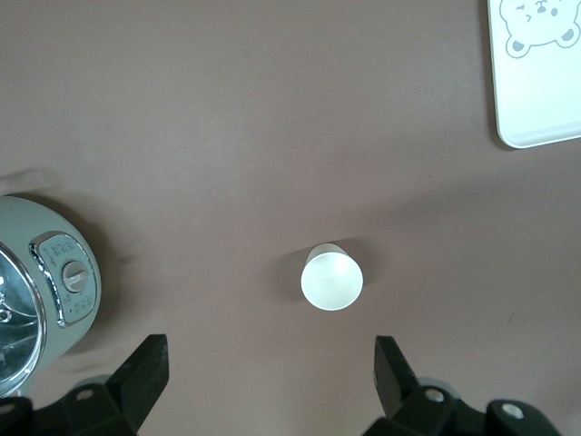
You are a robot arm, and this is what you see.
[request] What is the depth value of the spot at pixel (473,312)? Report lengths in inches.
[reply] roughly 21.0 in
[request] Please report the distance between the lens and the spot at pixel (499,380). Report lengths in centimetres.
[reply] roughly 55.5 cm
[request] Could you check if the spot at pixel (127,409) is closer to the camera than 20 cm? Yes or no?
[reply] yes
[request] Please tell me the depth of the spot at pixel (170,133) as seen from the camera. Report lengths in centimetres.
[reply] roughly 48.9 cm
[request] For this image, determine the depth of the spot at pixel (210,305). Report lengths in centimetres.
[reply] roughly 54.1 cm
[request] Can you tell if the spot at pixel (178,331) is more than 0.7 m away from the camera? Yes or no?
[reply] no
